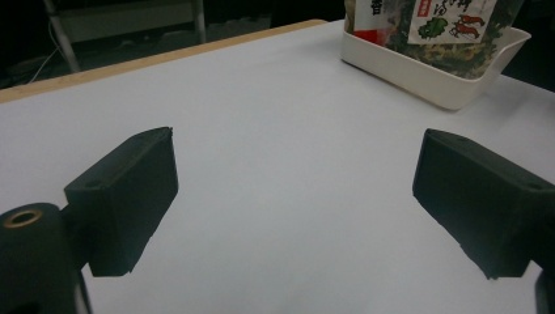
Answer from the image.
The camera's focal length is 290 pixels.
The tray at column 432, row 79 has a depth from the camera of 39 centimetres.
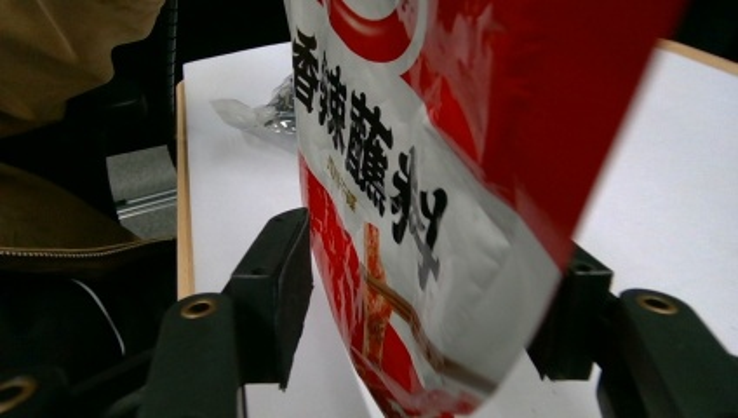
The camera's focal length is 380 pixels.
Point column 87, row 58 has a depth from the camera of 29 centimetres.
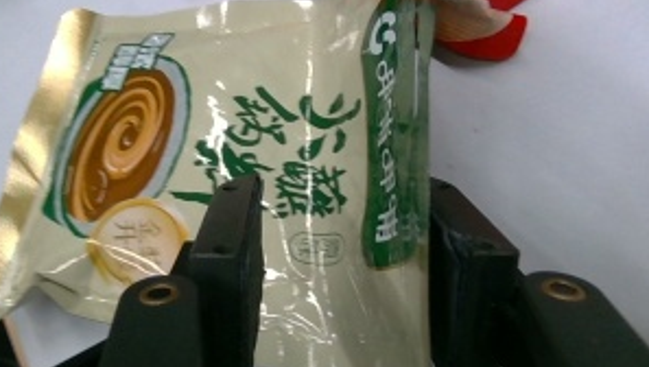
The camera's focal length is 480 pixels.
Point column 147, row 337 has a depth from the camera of 6 centimetres.
